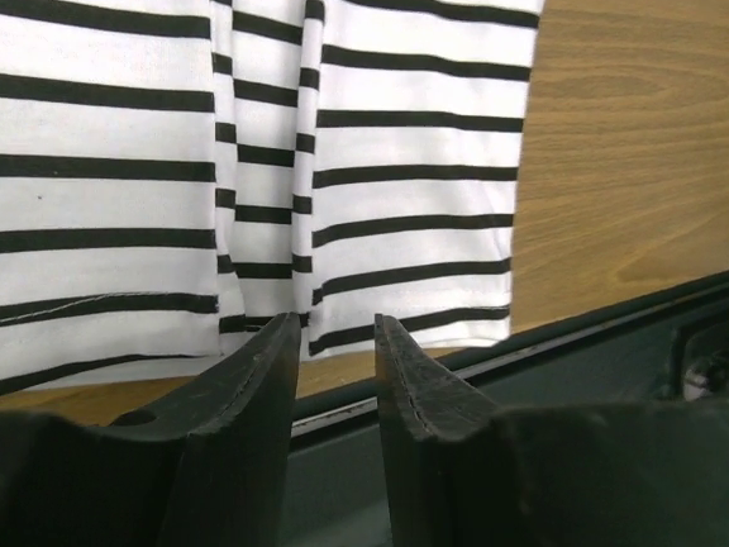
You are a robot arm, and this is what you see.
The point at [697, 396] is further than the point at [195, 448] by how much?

0.283m

